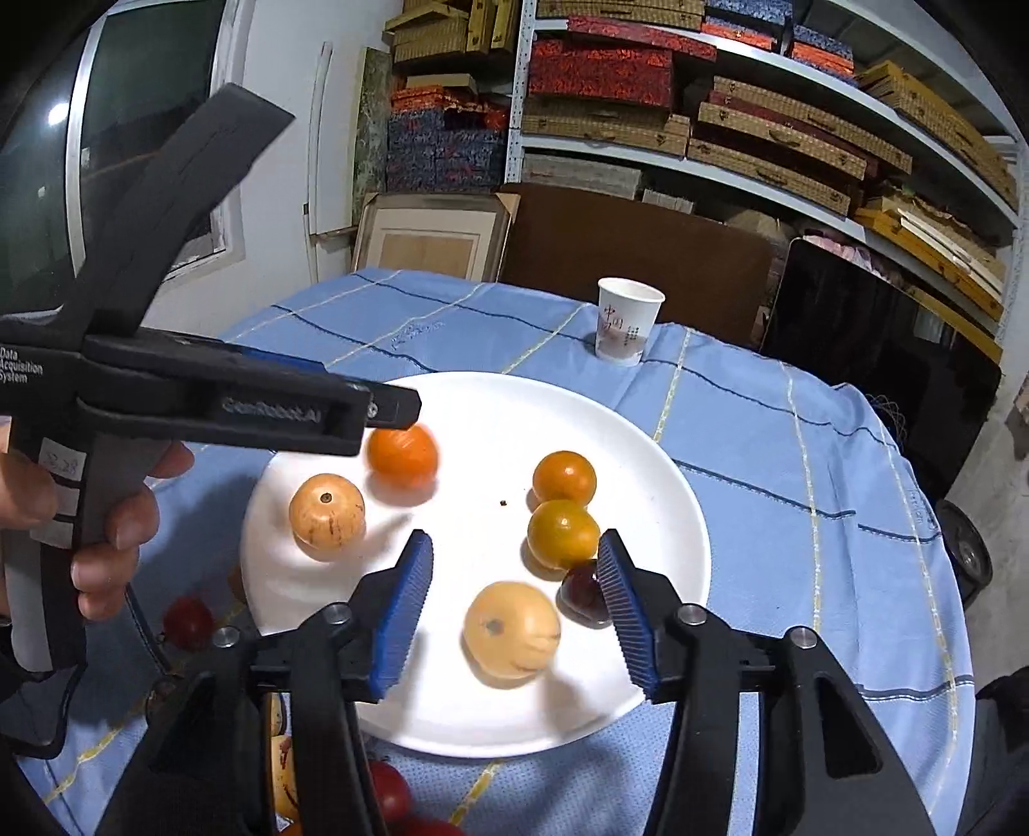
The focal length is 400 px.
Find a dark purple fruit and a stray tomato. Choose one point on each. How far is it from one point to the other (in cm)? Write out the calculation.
Dark purple fruit: at (580, 593), depth ≈ 17.4 cm
Stray tomato: at (402, 456), depth ≈ 20.7 cm
Difference in the image plane ≈ 11.1 cm
Depth difference = 20.7 − 17.4 = 3.3 cm
Distance = √(difference in the image plane² + depth difference²) = √(11.1² + 3.3²) = 11.6 cm
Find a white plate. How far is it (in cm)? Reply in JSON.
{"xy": [494, 425], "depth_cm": 28.8}
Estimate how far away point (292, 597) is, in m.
0.161
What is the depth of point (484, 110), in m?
1.312
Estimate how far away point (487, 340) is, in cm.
43.6
